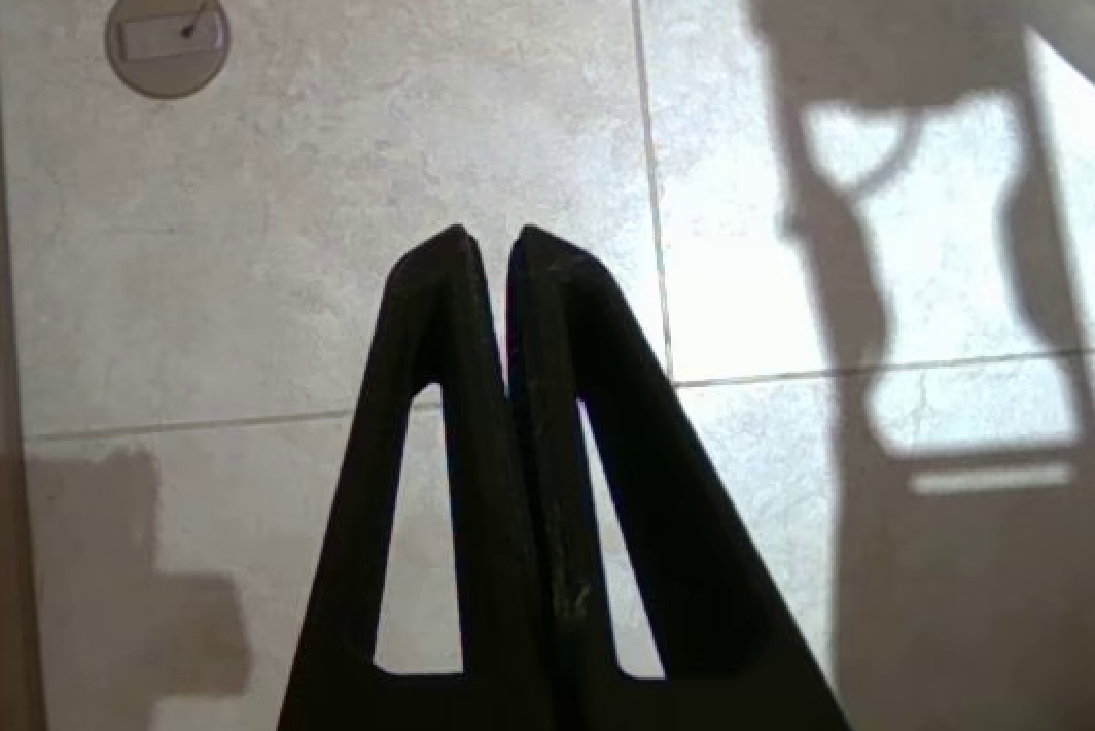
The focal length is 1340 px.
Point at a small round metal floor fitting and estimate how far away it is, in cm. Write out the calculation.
Pixel: (169, 23)
Opposite edges: (106, 37), (229, 37)
Size in the image = 229 - 106 = 123 px
Physical size ~ 5.8 cm
Depth = focal length * physical size / size in the image = 1340 * 5.8 / 123 = 63.2 cm
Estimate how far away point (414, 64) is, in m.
0.63
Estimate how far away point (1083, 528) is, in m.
0.61
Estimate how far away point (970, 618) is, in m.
0.61
